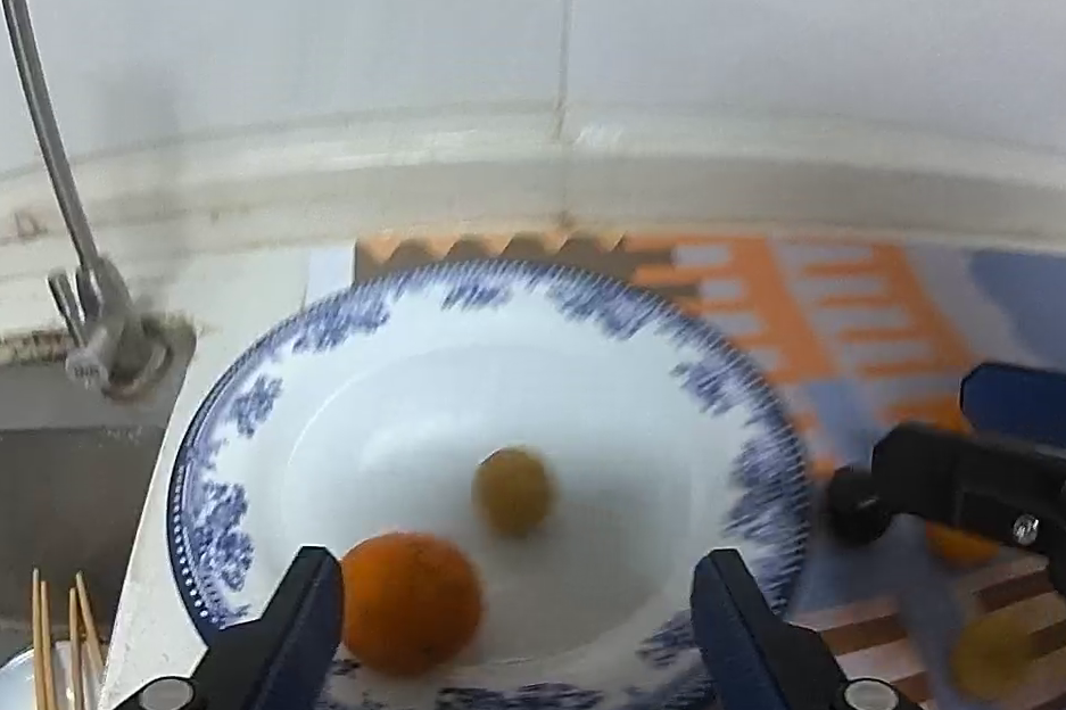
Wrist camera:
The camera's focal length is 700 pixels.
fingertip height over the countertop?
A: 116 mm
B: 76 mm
B: 76 mm
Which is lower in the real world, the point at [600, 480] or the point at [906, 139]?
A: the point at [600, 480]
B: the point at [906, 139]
A: the point at [600, 480]
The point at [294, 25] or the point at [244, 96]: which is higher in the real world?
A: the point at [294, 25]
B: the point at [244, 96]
A: the point at [294, 25]
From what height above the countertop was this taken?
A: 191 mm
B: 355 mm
A: 191 mm
